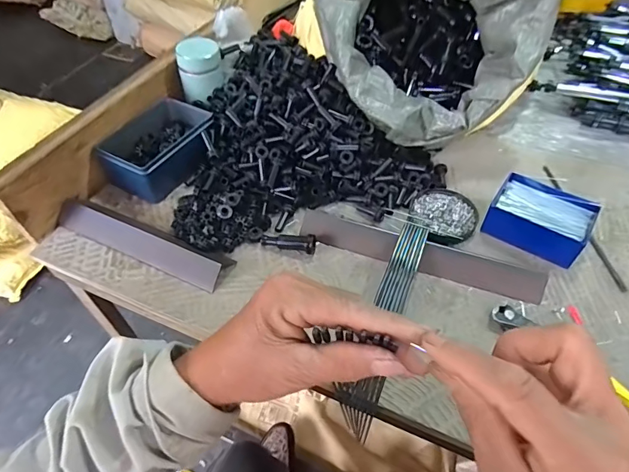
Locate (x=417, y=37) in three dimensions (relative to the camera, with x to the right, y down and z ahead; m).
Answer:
(0.163, -0.313, 0.671)

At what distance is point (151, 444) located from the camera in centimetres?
23.1

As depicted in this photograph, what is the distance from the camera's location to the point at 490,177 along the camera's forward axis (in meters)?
0.61

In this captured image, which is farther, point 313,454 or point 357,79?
point 313,454

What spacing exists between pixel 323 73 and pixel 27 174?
0.41 meters

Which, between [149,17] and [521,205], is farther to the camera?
[149,17]

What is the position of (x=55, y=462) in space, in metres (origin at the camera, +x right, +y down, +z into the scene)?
(-0.137, 0.120, 0.223)

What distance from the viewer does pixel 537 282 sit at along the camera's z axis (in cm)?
46.5

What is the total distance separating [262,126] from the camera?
1.931 feet

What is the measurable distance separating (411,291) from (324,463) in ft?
2.22

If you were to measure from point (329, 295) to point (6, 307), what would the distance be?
5.513 feet

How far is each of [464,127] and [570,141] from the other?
0.774 feet

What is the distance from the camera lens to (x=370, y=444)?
0.99 meters

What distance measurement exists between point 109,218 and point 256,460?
377mm

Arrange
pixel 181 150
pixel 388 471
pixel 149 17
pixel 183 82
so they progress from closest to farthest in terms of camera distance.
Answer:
1. pixel 181 150
2. pixel 183 82
3. pixel 388 471
4. pixel 149 17

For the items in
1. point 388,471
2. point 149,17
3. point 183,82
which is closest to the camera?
point 183,82

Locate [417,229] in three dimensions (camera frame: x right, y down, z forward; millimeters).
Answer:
(120, -7, 497)

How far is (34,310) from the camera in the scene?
4.745 feet

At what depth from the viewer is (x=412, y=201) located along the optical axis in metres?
0.56

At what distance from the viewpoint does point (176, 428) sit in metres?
0.23

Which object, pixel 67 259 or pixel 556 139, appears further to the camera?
pixel 556 139

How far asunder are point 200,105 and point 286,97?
15.8 centimetres

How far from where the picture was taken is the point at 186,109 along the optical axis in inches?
25.80
